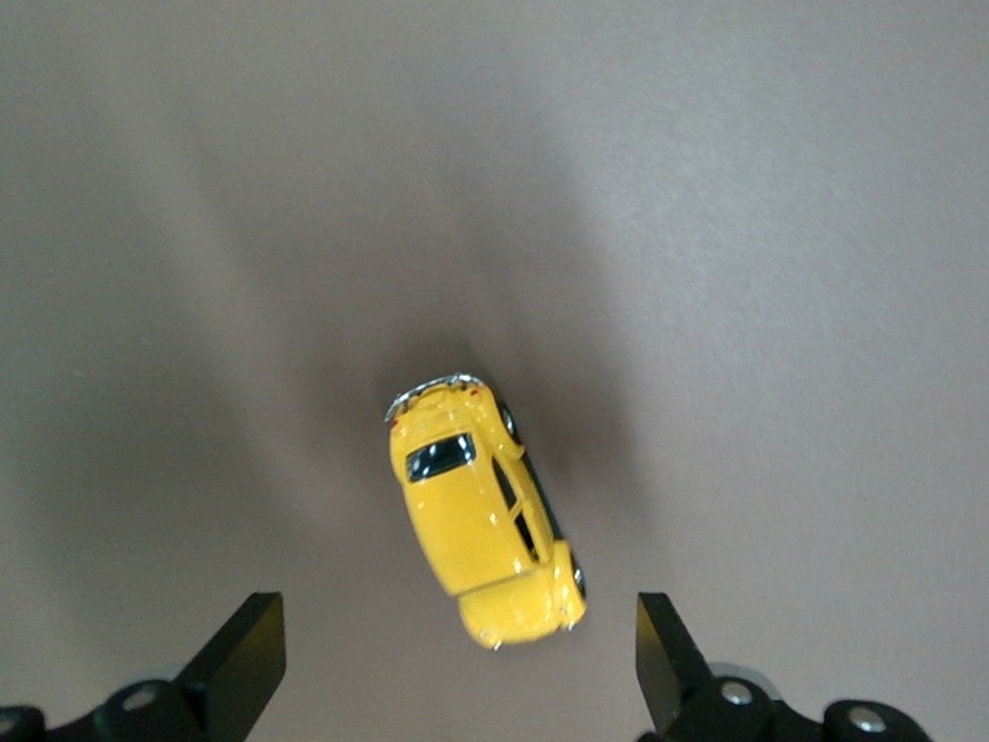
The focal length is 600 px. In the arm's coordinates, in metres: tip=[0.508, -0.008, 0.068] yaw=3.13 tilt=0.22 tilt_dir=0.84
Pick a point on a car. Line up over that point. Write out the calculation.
Car: pixel (476, 513)
Where the gripper would land: (487, 528)
Error right in the image ≈ -0.003 m
Error up in the image ≈ 0.005 m
Image right, in the arm's axes = (cos(yaw), sin(yaw)) = (cos(3.13), sin(3.13)) = (-1.000, 0.012)
Image up, in the arm's axes = (-sin(yaw), cos(yaw)) = (-0.012, -1.000)
Move = error right × image right + error up × image up = -0.003 × (-1.000, 0.012) + 0.005 × (-0.012, -1.000) = (0.003, -0.005) m
New position = tip + move = (0.508, -0.008) + (0.003, -0.005) = (0.511, -0.013) m
Length of the move = √(0.003² + (-0.005)²) = 0.006 m
Lined up already (within 0.02 m)? 0.006 < 0.02, so yes
